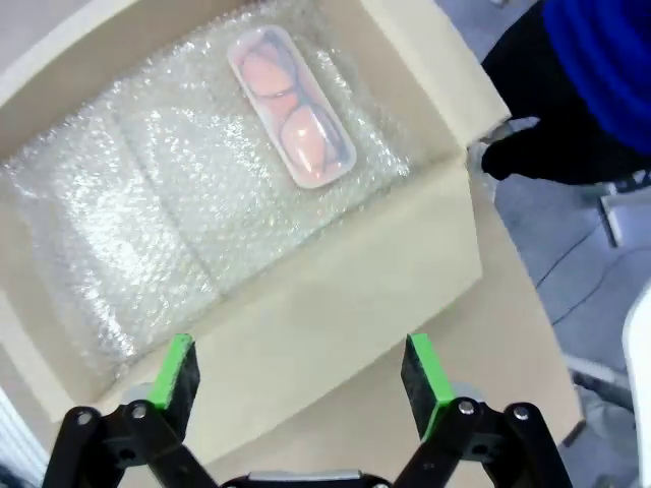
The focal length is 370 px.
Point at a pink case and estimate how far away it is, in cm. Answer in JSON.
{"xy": [306, 131], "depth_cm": 31.0}
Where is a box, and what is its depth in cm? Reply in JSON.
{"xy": [277, 348], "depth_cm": 26.7}
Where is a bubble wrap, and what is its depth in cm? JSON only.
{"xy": [159, 198], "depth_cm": 30.9}
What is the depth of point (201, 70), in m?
0.308
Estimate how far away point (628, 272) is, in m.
1.494
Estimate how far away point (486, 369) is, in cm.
38.2
